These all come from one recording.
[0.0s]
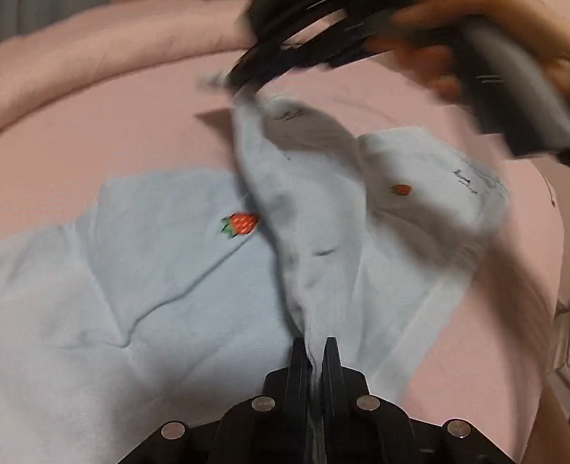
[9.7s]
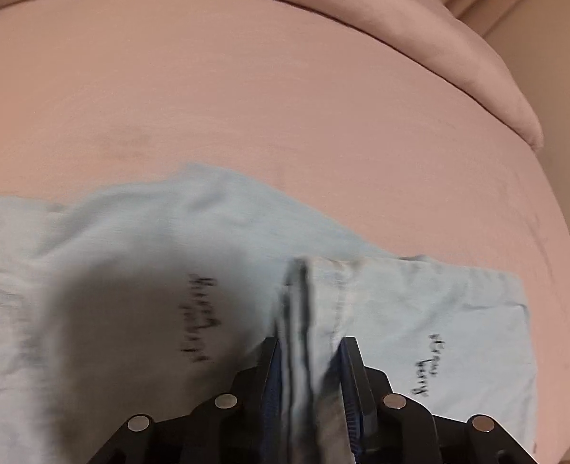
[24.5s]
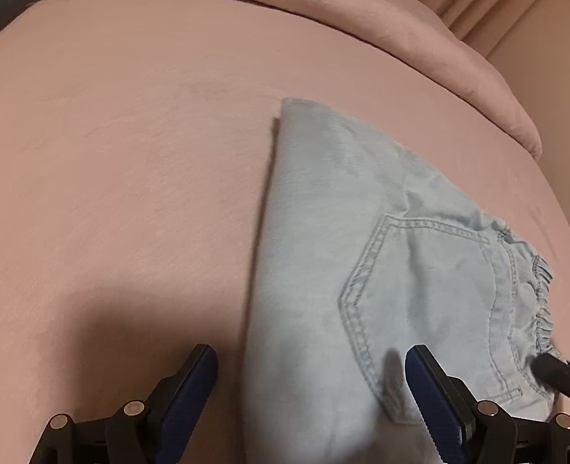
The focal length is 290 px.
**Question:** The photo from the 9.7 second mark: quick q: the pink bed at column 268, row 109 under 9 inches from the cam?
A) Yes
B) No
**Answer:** A) Yes

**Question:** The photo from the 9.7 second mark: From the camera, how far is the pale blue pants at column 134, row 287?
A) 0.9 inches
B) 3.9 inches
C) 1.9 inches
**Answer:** B) 3.9 inches

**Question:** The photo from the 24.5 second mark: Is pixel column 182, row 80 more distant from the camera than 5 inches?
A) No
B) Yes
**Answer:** B) Yes

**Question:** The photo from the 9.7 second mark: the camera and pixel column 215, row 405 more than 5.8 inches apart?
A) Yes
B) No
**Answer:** B) No

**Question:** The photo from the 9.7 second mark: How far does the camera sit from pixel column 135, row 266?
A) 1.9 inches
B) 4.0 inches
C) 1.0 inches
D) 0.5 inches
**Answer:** B) 4.0 inches

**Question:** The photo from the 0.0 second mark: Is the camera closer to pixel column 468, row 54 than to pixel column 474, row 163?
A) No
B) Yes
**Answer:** B) Yes

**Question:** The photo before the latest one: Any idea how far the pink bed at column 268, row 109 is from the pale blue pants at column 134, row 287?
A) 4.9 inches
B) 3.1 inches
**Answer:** A) 4.9 inches

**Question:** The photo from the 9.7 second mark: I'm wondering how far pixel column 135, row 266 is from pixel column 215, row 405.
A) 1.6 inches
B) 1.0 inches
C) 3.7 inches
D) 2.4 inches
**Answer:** D) 2.4 inches

